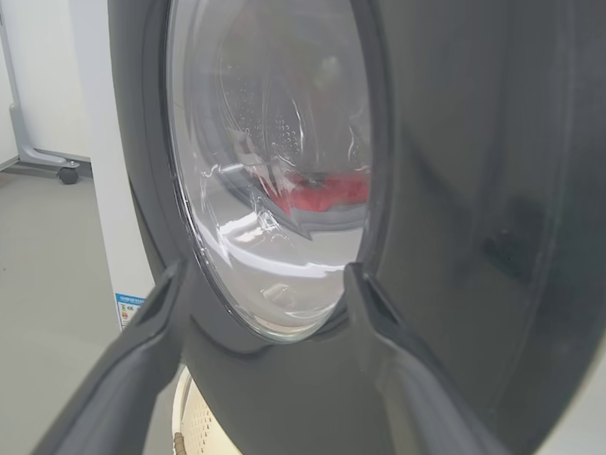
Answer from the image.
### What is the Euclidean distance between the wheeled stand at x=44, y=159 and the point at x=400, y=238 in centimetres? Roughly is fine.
146 cm

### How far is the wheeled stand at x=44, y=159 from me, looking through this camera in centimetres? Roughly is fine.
124 cm

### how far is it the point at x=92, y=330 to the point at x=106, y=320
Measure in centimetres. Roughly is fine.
3 cm

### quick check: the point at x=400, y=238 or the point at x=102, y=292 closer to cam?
the point at x=400, y=238

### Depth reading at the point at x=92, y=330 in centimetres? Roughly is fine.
69 cm

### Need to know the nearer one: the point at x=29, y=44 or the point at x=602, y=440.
the point at x=602, y=440

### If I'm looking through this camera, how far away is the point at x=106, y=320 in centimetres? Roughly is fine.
72 cm

